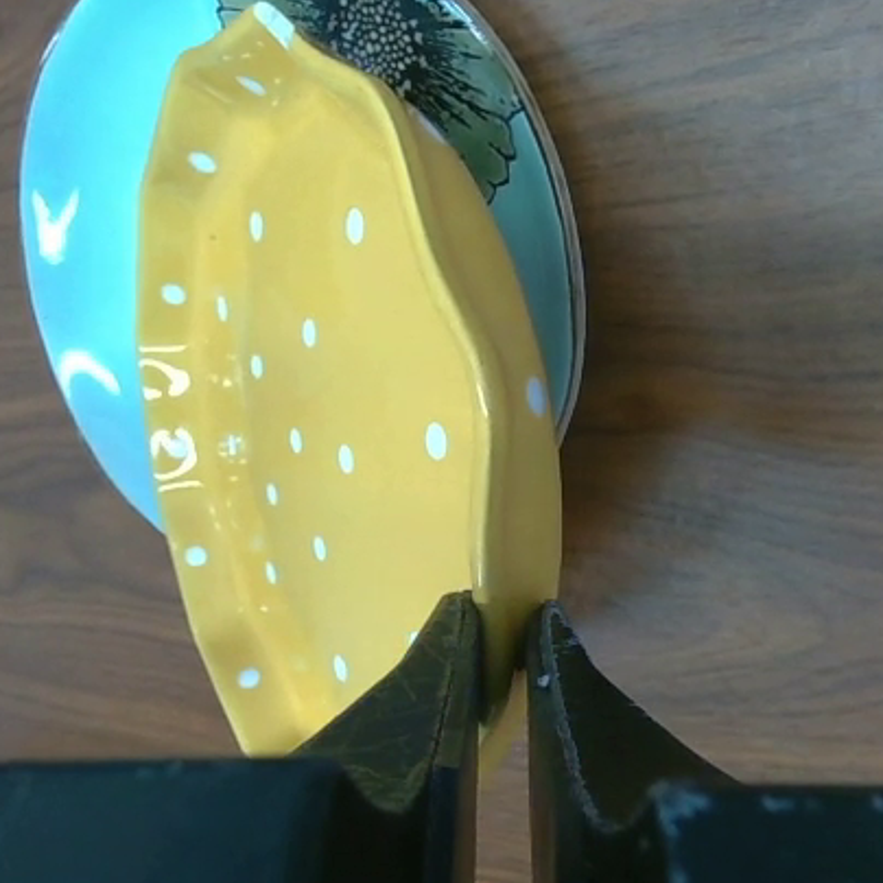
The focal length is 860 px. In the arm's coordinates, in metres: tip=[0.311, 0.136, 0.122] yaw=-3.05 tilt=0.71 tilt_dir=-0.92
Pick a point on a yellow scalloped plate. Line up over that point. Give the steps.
Yellow scalloped plate: at (355, 446)
Spot straight below the gripper: (665, 473)
Error right in the image ≈ -0.056 m
Error up in the image ≈ 0.016 m
Image right, in the arm's axes = (cos(yaw), sin(yaw)) = (cos(-3.05), sin(-3.05)) = (-0.996, -0.091)
Image up, in the arm's axes = (-sin(yaw), cos(yaw)) = (0.091, -0.996)
Move = error right × image right + error up × image up = -0.056 × (-0.996, -0.091) + 0.016 × (0.091, -0.996) = (0.057, -0.011) m
Goal = tip + move = (0.311, 0.136) + (0.057, -0.011) = (0.368, 0.125) m
Distance to move = √(0.057² + (-0.011)²) = 0.058 m
Lined up before moving (within 0.02 m)? 0.058 ≥ 0.02, so no
